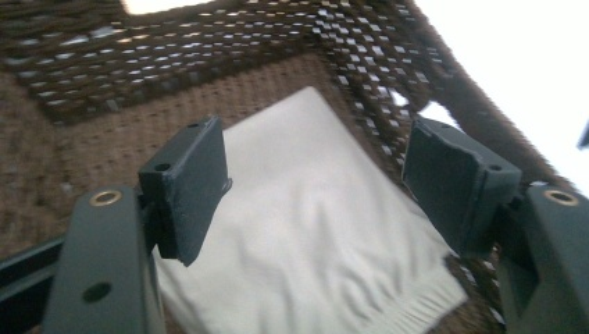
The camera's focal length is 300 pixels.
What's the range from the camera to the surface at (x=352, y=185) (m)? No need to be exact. 0.24 meters or so.
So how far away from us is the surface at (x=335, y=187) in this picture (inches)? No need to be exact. Roughly 9 inches.
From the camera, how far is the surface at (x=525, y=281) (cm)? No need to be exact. Its depth is about 6 centimeters.
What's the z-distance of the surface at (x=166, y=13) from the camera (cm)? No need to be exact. Its depth is about 22 centimeters.
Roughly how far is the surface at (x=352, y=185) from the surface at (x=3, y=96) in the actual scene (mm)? Roughly 234 millimeters in a straight line.
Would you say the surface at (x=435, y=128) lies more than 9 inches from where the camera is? No.
